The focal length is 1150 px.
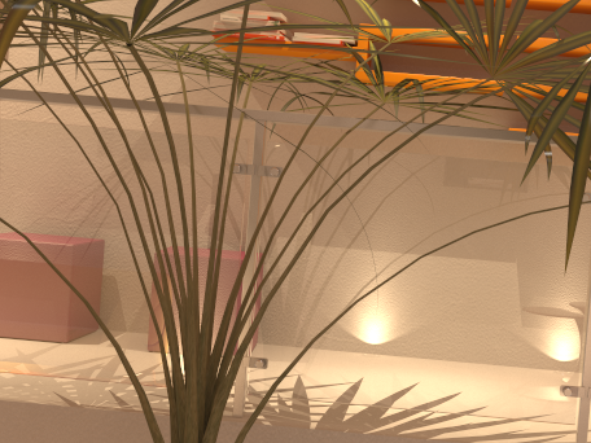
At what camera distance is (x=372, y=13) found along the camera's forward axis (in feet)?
12.1

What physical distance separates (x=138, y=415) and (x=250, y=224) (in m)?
0.64

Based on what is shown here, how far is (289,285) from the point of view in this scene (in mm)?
3333

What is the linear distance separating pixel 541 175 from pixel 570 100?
1418 mm

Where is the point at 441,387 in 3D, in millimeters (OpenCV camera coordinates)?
(419, 479, 3279)

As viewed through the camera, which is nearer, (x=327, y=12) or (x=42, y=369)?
(x=42, y=369)

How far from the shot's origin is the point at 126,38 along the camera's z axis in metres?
1.67

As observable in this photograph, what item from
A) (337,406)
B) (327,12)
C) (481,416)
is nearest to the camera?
(481,416)

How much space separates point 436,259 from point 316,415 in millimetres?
627

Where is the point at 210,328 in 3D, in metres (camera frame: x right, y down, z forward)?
(-0.21, 0.26, 2.87)

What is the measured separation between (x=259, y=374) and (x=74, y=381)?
74 cm

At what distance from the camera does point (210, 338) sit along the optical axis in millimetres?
2857

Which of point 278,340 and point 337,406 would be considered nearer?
point 278,340

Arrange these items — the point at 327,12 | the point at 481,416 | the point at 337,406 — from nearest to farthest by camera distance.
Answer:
1. the point at 481,416
2. the point at 337,406
3. the point at 327,12

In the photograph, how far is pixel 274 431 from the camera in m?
3.32

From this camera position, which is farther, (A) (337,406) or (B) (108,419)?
(A) (337,406)

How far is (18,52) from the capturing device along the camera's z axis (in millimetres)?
4912

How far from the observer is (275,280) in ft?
10.9

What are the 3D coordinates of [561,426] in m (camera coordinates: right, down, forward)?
(0.84, 0.65, 3.54)

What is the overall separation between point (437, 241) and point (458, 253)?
68 mm

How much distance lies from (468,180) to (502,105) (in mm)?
1469

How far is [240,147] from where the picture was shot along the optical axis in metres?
3.34

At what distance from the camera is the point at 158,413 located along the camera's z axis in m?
3.38
